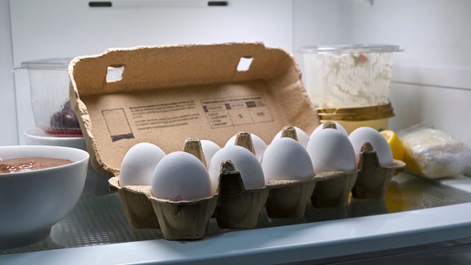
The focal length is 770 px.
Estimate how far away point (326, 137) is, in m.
0.680
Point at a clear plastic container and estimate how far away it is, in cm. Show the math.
Position in the image: (349, 74)
Endpoints: (305, 76), (390, 72)
Size in the image = √((390 - 305)² + (76 - 72)²) = 85 px
Actual size ≈ 9.3 cm
Distance = focal length × actual size / size in the image = 770 × 9.3 / 85 = 84.2 cm
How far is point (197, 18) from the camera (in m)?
0.929
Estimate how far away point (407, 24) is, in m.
0.889
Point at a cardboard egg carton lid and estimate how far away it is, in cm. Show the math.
Position in the image: (185, 97)
Endpoints: (72, 105), (303, 87)
Size in the image = √((303 - 72)² + (105 - 87)²) = 232 px
Actual size ≈ 23.6 cm
Distance = focal length × actual size / size in the image = 770 × 23.6 / 232 = 78.3 cm
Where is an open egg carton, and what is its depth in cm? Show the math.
Position in the image: (203, 114)
Endpoints: (71, 92), (386, 187)
Size in the image = √((386 - 71)² + (187 - 92)²) = 329 px
Actual size ≈ 32.1 cm
Distance = focal length × actual size / size in the image = 770 × 32.1 / 329 = 75.1 cm
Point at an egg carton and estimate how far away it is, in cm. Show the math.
Position in the image: (220, 203)
Endpoints: (126, 212), (339, 176)
Size in the image = √((339 - 126)² + (212 - 176)²) = 216 px
Actual size ≈ 17.7 cm
Distance = focal length × actual size / size in the image = 770 × 17.7 / 216 = 63.1 cm
